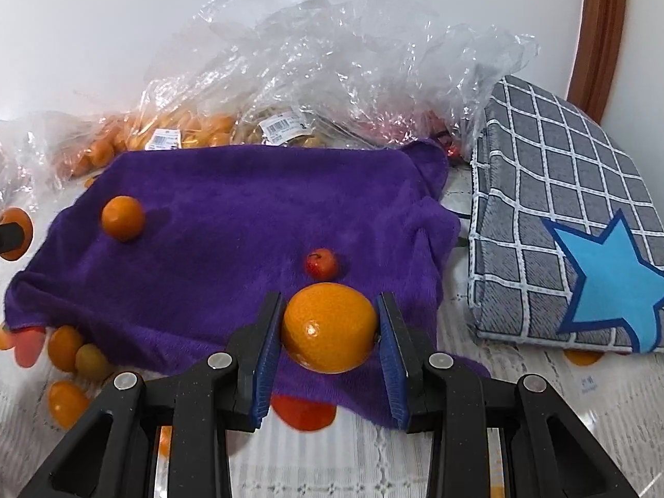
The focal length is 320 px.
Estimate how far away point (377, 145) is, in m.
0.32
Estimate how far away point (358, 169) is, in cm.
29.3
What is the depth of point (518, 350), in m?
0.17
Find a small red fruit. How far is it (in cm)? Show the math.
Location: (322, 265)
Edge pixels: (305, 264), (338, 264)
Apparent size = 338 − 305 = 33 px
Real size ≈ 2.3 cm
Distance from the camera = focal length × real size / apparent size = 320 × 2.3 / 33 = 22.3 cm
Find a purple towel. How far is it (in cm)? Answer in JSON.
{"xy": [236, 219], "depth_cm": 27.4}
